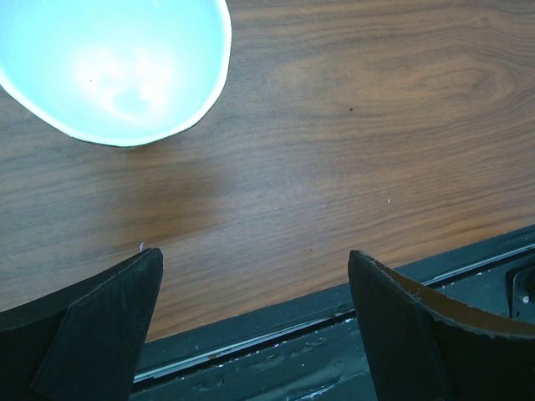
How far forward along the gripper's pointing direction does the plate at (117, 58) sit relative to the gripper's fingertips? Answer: 0.125m ahead.
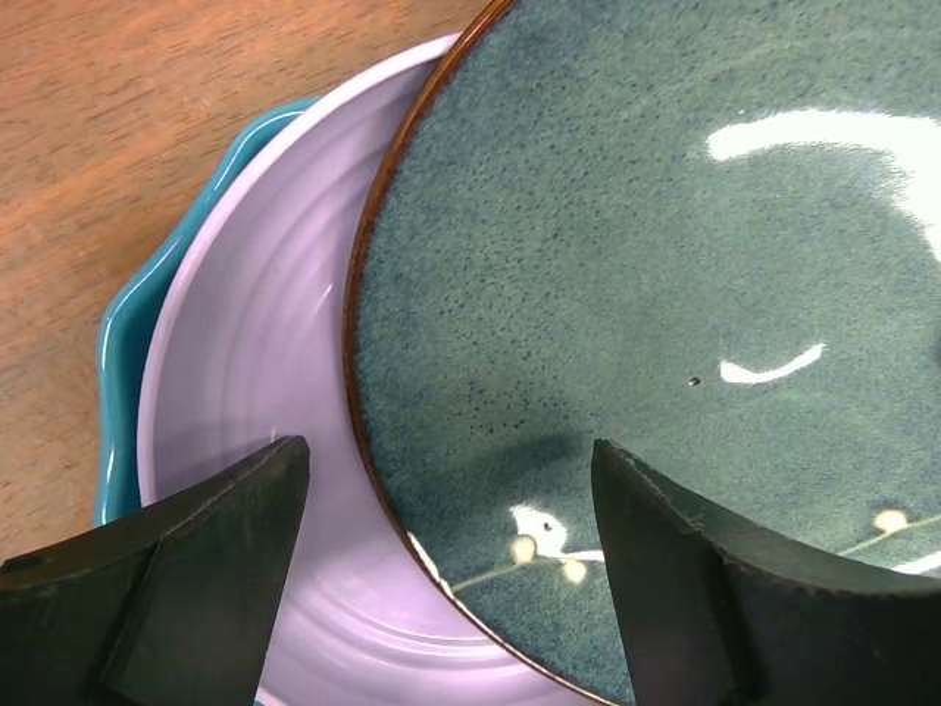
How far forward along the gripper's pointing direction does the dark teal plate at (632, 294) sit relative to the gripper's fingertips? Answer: 0.025m ahead.
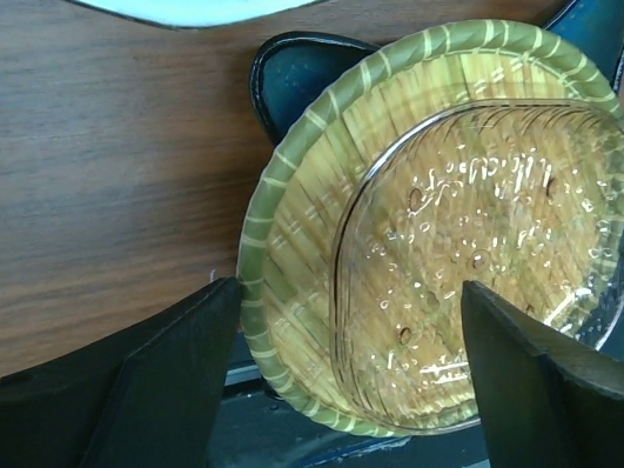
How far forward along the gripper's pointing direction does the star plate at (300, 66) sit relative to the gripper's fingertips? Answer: 0.049m ahead.
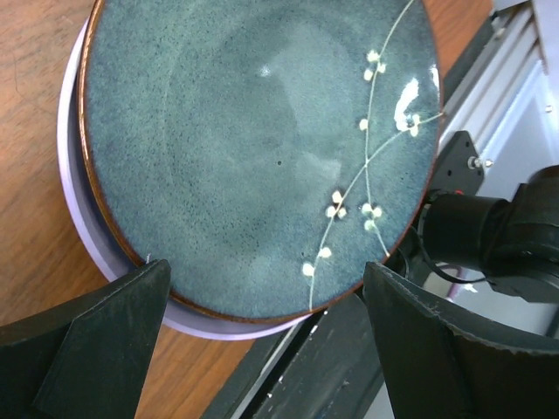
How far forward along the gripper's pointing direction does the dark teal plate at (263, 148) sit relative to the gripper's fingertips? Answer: 0.067m ahead.
